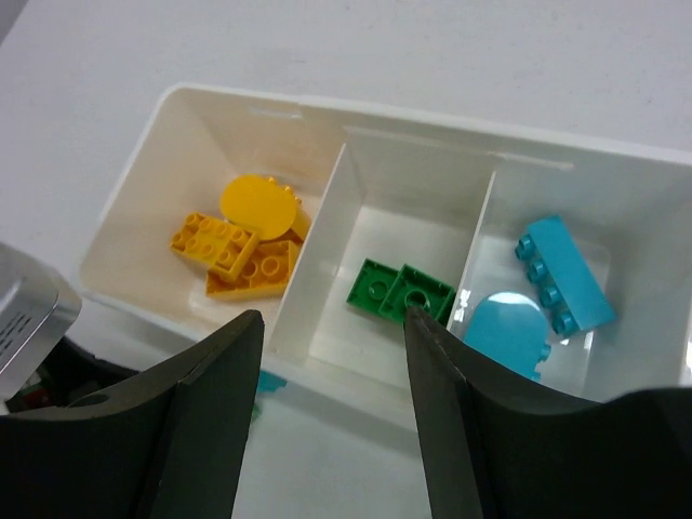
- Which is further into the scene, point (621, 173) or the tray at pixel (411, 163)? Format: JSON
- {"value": "tray at pixel (411, 163)"}
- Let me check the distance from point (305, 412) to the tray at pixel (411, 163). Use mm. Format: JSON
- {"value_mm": 169}
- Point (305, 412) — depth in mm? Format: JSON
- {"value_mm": 274}
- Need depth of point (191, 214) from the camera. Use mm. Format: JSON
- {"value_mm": 295}
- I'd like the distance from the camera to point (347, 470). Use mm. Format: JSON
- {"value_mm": 258}
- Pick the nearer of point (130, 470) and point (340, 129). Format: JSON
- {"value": "point (130, 470)"}
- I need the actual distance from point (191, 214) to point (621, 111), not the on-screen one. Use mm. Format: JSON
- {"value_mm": 300}
